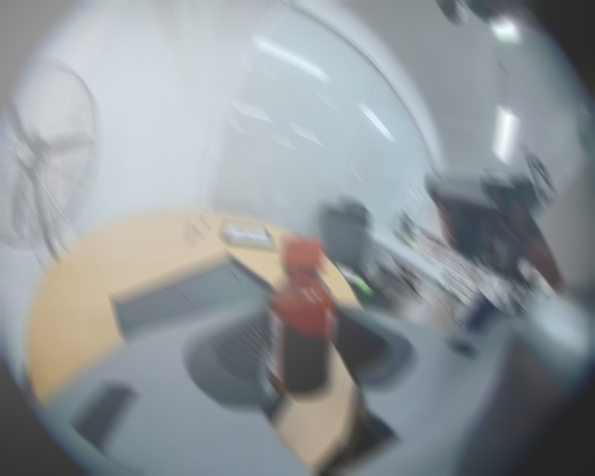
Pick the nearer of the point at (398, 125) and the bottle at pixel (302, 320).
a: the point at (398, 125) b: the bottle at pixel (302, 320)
b
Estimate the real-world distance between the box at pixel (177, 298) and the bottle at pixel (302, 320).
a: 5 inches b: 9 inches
b
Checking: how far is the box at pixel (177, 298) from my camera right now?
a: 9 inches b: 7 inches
b
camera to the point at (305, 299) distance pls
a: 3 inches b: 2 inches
a
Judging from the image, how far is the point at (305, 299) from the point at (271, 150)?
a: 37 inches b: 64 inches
a
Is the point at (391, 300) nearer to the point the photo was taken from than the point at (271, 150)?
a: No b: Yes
a
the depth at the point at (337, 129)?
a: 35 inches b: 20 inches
a
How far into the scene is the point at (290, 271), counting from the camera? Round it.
3 inches
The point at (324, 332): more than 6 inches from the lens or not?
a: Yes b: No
b
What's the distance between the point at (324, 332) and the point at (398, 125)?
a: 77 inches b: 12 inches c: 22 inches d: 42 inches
a
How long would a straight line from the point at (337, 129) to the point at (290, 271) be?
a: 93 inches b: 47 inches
b
